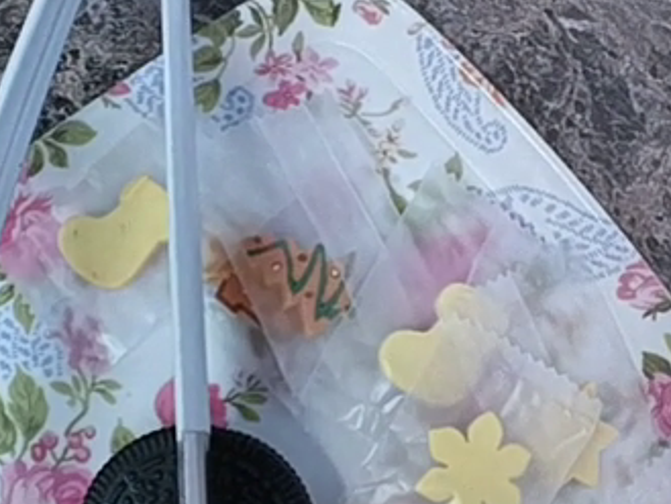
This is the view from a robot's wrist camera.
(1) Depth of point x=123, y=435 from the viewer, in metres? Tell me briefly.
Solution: Along the camera's viewing axis, point x=123, y=435 is 0.135 m out.
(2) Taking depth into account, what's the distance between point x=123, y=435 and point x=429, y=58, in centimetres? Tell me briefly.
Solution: Going straight from point x=123, y=435 to point x=429, y=58 covers 10.8 cm.
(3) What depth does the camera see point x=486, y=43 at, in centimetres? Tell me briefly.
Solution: The distance from the camera to point x=486, y=43 is 17.7 cm.
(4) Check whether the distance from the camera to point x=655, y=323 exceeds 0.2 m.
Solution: no
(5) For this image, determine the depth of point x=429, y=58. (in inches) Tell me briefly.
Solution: Point x=429, y=58 sits 6.2 in from the camera.
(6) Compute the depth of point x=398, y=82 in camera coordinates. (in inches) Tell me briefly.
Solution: Measured from the camera, point x=398, y=82 is 6.5 in away.
